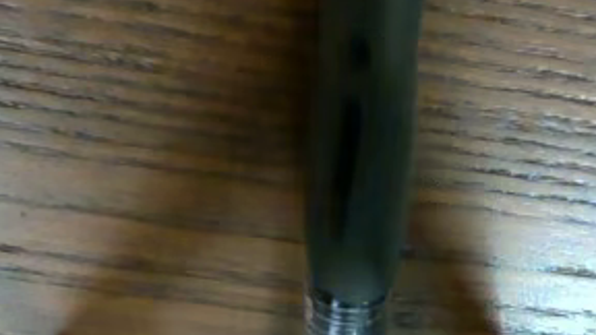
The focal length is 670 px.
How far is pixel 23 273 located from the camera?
8.8 cm

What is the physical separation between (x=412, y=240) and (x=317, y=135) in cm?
2.2

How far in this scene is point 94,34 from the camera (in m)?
0.074

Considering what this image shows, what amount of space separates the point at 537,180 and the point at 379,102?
0.086ft

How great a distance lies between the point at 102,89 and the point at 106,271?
2.5 cm

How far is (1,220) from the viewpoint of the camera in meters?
0.084

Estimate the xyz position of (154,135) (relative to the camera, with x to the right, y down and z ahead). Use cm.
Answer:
(-1.7, -0.4, 8.0)

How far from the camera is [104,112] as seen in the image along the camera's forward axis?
0.079 meters

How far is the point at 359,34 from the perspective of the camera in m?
0.067

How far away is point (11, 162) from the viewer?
0.081 metres

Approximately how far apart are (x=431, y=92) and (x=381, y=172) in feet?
0.041

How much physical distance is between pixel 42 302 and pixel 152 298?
0.049 feet

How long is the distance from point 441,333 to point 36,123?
2.35 inches

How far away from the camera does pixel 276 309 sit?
91 mm

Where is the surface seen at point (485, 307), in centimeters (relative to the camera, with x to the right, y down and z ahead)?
(2.5, 1.9, 9.1)

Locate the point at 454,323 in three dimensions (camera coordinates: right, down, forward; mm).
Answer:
(21, 21, 92)

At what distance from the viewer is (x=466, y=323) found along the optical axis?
9.2 centimetres

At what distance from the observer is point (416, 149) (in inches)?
3.18
